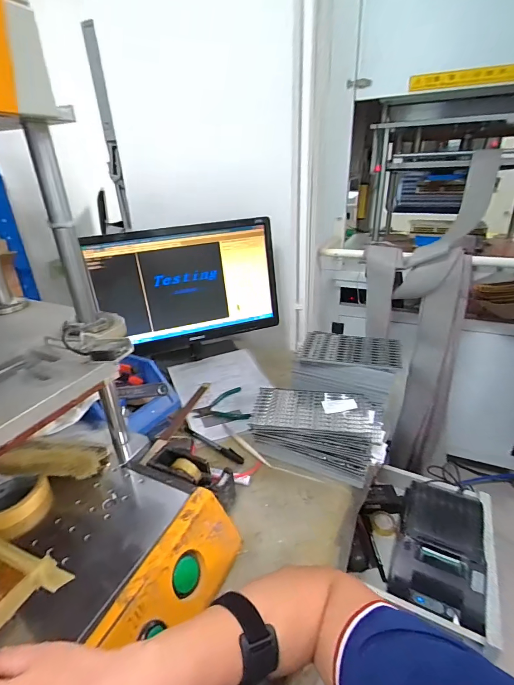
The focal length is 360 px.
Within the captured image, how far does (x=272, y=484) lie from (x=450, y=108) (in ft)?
4.985

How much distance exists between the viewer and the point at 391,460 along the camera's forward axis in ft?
4.367

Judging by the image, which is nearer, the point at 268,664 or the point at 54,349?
the point at 268,664

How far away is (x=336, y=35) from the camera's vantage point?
1044 mm

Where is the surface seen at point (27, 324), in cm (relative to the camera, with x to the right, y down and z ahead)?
(-31.8, -2.5, 49.3)

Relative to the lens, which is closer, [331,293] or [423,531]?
[423,531]

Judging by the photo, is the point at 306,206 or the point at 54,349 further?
the point at 306,206

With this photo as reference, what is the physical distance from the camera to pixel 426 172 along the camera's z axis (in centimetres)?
147.6

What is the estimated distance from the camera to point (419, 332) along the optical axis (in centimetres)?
104.3

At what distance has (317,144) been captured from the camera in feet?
3.024

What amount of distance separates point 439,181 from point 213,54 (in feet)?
3.137

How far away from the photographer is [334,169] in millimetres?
1149

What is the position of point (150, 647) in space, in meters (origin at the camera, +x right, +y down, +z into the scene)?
(-0.079, 0.225, 0.263)

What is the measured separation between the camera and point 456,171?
1.279 m

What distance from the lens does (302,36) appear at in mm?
741

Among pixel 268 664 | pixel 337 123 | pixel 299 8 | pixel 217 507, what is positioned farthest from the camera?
pixel 337 123

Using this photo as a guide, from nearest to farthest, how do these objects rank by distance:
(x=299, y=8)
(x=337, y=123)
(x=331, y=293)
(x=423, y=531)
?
(x=423, y=531), (x=299, y=8), (x=337, y=123), (x=331, y=293)

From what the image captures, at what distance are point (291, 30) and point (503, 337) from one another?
0.998 meters

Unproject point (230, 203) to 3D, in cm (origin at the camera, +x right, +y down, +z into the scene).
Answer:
(-7.7, -40.9, 104.7)

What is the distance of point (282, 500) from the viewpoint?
54.9 centimetres

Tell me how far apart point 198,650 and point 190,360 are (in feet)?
2.321

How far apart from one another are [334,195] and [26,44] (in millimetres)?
1023

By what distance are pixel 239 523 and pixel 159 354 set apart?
1.761 feet
